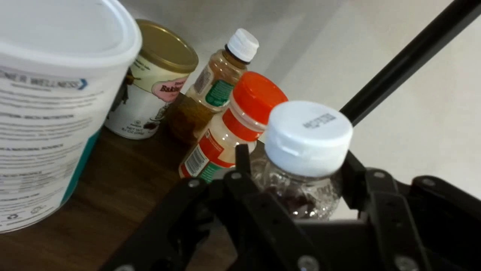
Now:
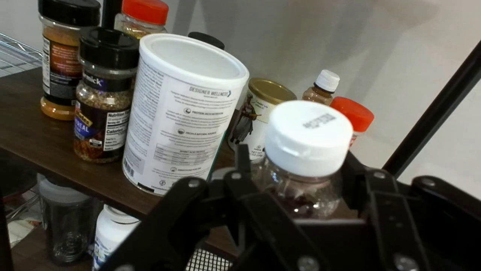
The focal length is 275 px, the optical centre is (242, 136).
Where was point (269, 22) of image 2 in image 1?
out of view
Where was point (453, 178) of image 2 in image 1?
hidden
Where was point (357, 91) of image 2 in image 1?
[283, 62]
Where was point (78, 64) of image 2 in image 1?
out of view
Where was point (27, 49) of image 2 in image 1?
out of view
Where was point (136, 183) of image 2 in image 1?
out of view
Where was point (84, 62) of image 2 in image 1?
out of view
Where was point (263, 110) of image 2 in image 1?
[144, 72]
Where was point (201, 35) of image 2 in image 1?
out of view
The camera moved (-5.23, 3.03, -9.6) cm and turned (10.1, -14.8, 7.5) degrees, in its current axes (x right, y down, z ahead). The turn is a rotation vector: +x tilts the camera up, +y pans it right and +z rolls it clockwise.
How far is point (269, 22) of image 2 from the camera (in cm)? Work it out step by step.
Same point in image 1: out of view, so can't triangulate
Depth by eye ≈ 54.7 cm
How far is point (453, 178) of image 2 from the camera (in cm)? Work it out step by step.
Same point in image 1: hidden, so can't triangulate
Depth by eye ≈ 58.5 cm
